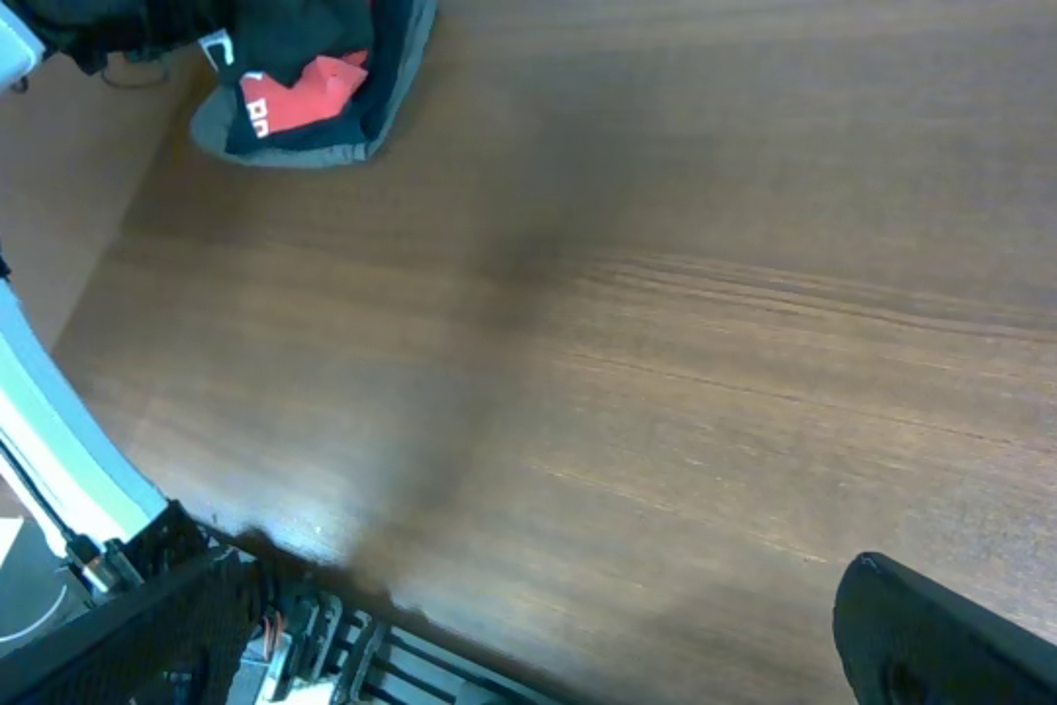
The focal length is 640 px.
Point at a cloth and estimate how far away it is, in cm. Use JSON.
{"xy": [280, 106], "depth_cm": 75.5}
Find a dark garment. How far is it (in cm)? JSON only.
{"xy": [355, 128], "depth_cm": 73.8}
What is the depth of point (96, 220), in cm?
91.8
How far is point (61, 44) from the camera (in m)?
0.53
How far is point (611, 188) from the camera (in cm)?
60.8
